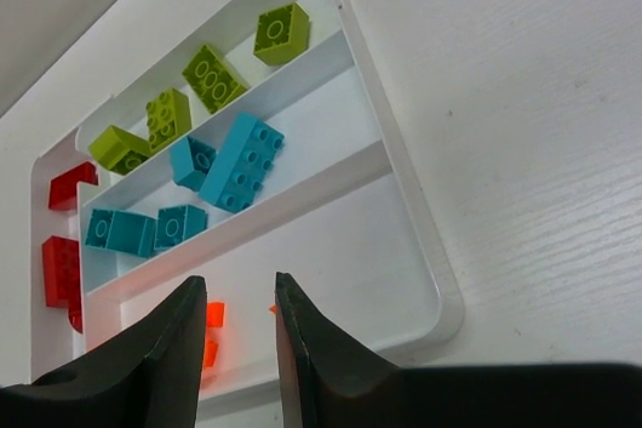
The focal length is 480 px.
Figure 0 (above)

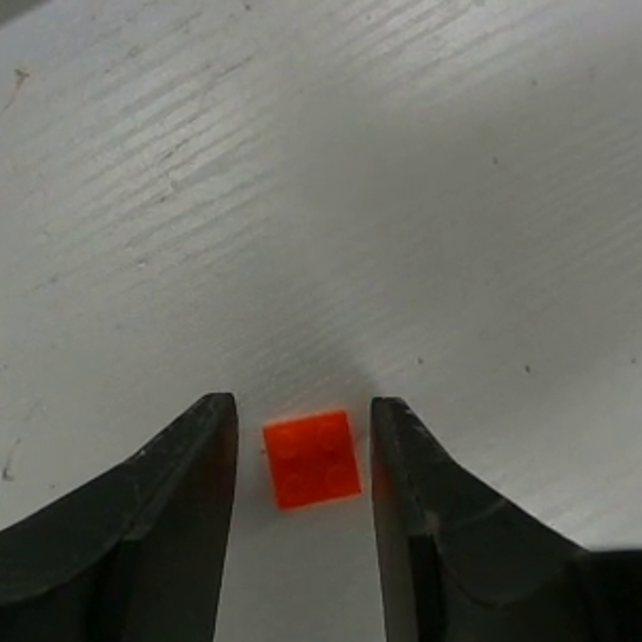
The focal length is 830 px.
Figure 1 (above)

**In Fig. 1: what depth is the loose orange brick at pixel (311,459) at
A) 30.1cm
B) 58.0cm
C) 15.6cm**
C

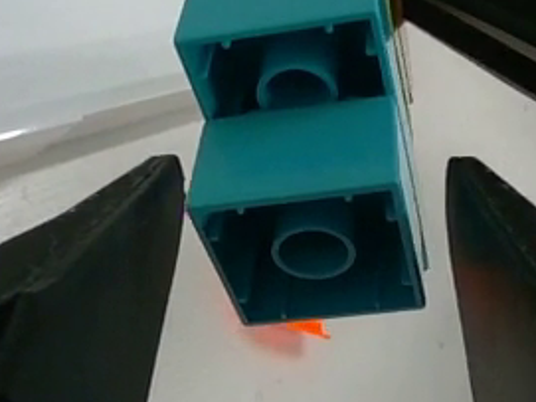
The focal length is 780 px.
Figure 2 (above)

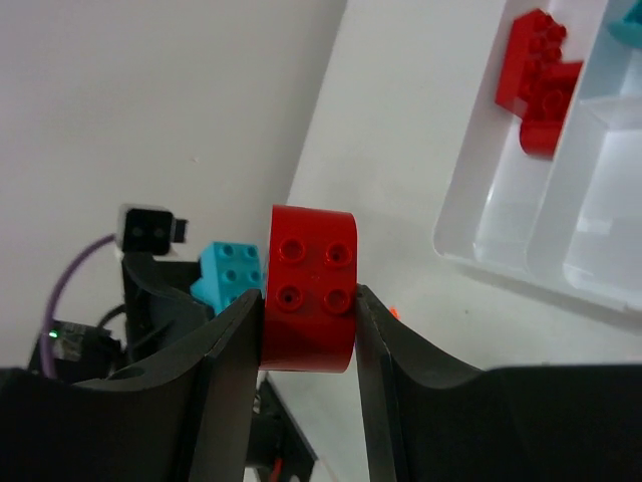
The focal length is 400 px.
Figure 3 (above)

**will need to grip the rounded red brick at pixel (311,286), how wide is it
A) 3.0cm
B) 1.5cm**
A

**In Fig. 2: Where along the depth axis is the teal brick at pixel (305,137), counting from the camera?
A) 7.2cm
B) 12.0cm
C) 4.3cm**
B

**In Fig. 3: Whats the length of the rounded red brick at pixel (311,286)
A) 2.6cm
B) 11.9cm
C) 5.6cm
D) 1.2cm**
C

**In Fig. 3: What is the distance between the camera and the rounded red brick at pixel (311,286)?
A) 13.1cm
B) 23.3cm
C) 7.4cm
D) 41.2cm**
A

